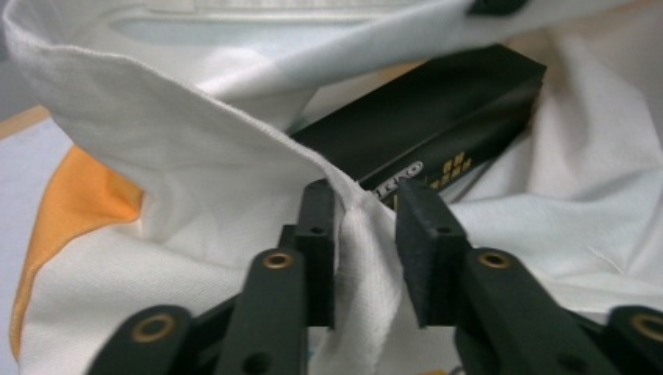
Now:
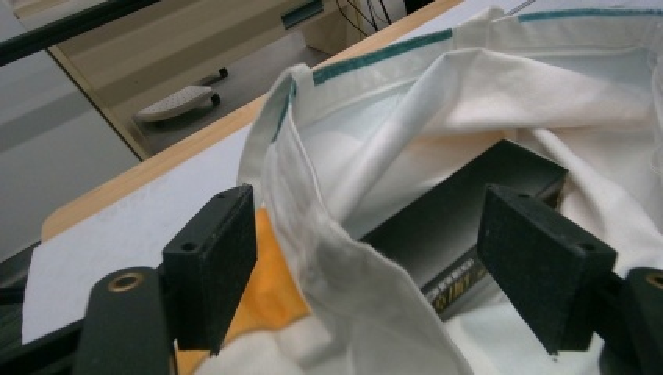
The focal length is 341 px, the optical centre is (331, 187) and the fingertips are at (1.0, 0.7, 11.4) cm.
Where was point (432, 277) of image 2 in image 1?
[371, 174]
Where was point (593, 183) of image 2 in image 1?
[591, 87]
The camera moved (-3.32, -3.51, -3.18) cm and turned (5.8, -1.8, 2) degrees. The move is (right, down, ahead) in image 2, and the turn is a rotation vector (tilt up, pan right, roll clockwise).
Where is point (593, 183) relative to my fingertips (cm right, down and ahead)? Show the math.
Same point in image 1: (591, 87)
Lens distortion: small
With the camera's turn undone = (591, 87) rotated by (-5.8, 1.8, -2) degrees = (598, 112)
Shift in y = 112 - 183 = -71 px
Pixels from centre = 112 - 187 = -75 px
Depth = (focal length * move down - pixels from centre * move ahead) / shift = (341 * (-3.51) - (-75) * (-3.18)) / (-71) = (-1196.91 - 238.5) / (-71) = -1435.41 / (-71) = 20.2 cm
Right of the camera ≈ 15.7 cm
Down from the camera ≈ -0.2 cm
Offset = (right, down, depth) - fingertips = (15.7, -0.2, 20.2) - (1.0, 0.7, 11.4) = (14.7, -0.9, 8.8) cm
Between the fingers? no
